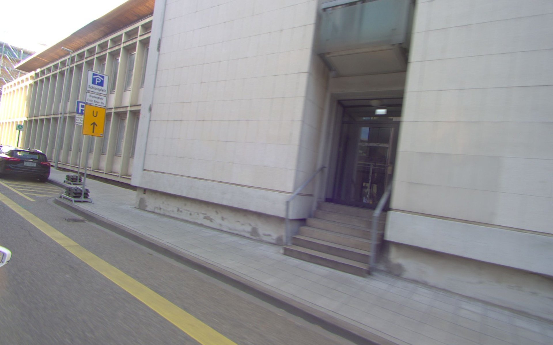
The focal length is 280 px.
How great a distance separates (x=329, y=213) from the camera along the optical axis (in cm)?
644

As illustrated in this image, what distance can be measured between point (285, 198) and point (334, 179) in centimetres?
225

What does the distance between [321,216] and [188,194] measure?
11.8 feet

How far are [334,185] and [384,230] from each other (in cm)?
227

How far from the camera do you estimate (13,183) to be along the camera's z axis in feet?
38.8

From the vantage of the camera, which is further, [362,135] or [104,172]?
[104,172]

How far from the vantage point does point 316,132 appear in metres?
6.70

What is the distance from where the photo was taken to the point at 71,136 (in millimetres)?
21374

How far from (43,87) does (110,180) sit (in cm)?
1744

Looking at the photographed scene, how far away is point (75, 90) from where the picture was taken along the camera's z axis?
70.4 ft

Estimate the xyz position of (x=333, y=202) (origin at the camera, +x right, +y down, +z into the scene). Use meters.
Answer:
(1.51, 0.59, 7.66)

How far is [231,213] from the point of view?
6.96 metres

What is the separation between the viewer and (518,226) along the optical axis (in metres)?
4.08

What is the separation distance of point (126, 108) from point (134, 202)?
25.2 feet

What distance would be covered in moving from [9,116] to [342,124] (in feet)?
144

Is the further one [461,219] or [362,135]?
[362,135]

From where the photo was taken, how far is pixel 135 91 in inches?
611

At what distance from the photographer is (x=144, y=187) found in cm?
866

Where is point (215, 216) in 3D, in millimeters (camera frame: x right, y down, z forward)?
(-1592, 891, 7263)

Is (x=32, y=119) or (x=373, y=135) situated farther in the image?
(x=32, y=119)

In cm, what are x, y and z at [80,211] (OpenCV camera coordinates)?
(-532, 82, 767)

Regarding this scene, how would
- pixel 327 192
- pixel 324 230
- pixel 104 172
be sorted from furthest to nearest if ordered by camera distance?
pixel 104 172 → pixel 327 192 → pixel 324 230

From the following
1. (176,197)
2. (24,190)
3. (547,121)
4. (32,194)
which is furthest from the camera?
(24,190)
